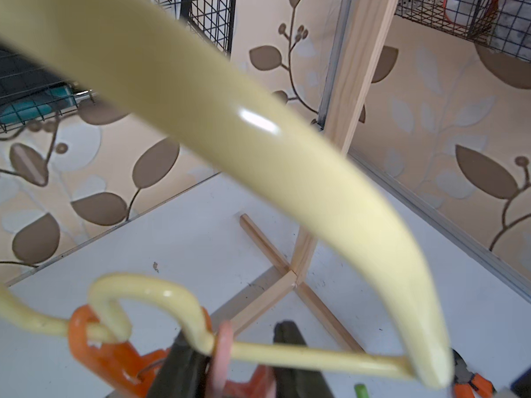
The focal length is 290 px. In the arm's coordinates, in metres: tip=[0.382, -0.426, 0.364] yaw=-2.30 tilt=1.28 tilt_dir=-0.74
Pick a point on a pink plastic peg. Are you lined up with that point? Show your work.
Pink plastic peg: pixel (224, 345)
Where the gripper would land if it went straight down: (240, 336)
Error right in the image ≈ -0.004 m
Error up in the image ≈ -0.008 m
Image right, in the arm's axes = (cos(yaw), sin(yaw)) = (cos(-2.30), sin(-2.30)) = (-0.666, -0.746)
Image up, in the arm's axes = (-sin(yaw), cos(yaw)) = (0.746, -0.666)
Move = error right × image right + error up × image up = -0.004 × (-0.666, -0.746) + (-0.008) × (0.746, -0.666) = (-0.003, 0.008) m
Goal = tip + move = (0.382, -0.426) + (-0.003, 0.008) = (0.379, -0.418) m
Length of the move = √((-0.003)² + 0.008²) = 0.009 m
Lined up (within 0.02 m)? 0.009 < 0.02, so yes
